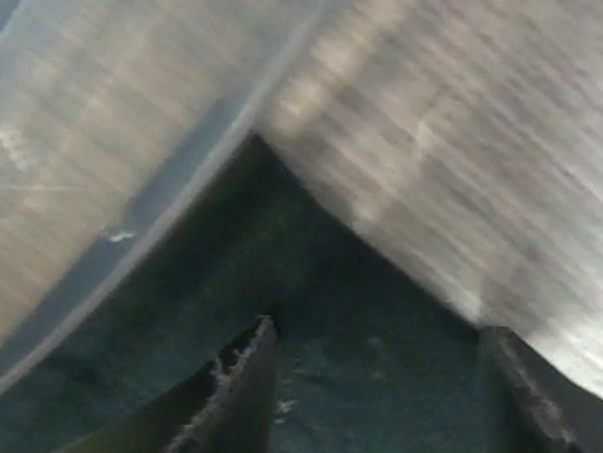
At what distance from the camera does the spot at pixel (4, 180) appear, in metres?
0.153m
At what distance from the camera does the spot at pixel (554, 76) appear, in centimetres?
13.0cm
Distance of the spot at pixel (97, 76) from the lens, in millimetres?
144mm
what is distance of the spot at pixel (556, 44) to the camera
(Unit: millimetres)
129mm
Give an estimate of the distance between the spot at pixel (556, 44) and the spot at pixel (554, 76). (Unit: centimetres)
0.6cm
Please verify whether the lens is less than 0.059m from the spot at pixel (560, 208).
No
